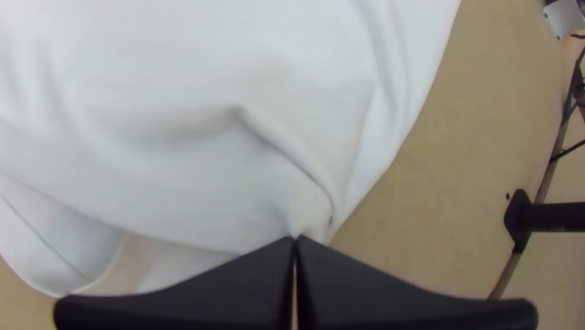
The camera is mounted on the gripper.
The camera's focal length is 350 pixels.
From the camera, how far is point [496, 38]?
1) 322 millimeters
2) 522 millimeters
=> 1)
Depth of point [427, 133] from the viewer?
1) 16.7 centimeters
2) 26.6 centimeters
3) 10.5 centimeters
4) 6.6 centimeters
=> 2)
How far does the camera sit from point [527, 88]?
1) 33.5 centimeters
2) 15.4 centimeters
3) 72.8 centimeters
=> 1)
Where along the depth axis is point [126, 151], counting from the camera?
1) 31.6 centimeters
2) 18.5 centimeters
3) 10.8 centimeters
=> 2)
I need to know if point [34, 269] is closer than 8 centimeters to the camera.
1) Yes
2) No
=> 2)
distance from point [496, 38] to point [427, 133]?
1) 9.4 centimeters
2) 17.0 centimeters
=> 2)
